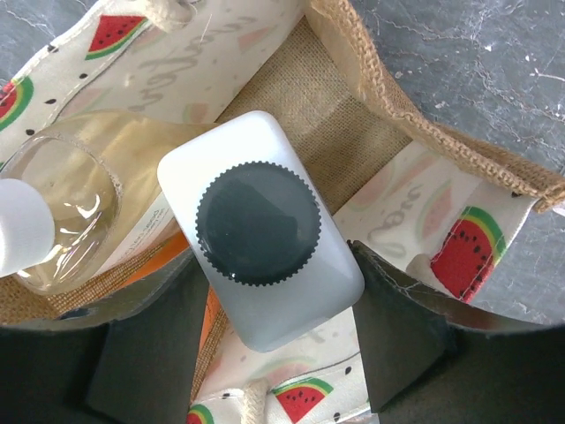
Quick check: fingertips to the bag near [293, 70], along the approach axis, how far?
The axial distance from the jaws to the bag near [293, 70] is 5.9 in.
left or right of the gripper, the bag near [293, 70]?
The bag near [293, 70] is positioned to the gripper's right.
